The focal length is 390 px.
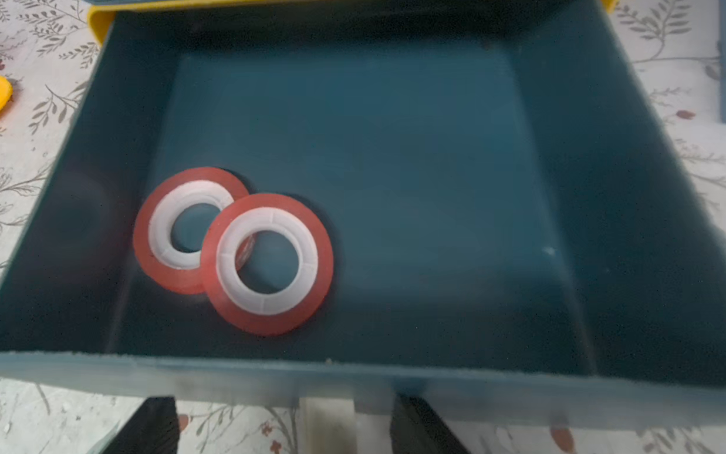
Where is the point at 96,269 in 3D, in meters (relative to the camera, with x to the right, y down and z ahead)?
(-0.104, 0.016, 0.138)

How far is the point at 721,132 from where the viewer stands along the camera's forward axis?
21.0 cm

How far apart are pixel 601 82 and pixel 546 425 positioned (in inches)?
4.22

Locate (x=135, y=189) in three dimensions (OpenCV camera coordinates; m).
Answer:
(-0.105, -0.016, 0.164)

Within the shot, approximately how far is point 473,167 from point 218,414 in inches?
5.62

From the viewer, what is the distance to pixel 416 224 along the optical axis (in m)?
0.18

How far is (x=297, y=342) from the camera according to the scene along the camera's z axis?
6.08 inches

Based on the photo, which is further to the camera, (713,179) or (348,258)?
(713,179)

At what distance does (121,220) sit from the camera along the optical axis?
15.3 cm

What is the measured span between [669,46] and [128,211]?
0.28 metres

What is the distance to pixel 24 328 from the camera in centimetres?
10.7

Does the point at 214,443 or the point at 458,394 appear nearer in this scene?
the point at 458,394

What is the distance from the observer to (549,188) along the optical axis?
0.18m

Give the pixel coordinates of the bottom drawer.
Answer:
(516, 389)

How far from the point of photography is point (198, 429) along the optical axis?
139mm

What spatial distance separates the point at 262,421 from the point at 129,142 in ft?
0.40

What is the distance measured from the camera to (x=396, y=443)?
3.87 inches

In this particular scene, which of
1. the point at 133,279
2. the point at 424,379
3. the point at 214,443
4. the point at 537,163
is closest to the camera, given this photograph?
the point at 424,379
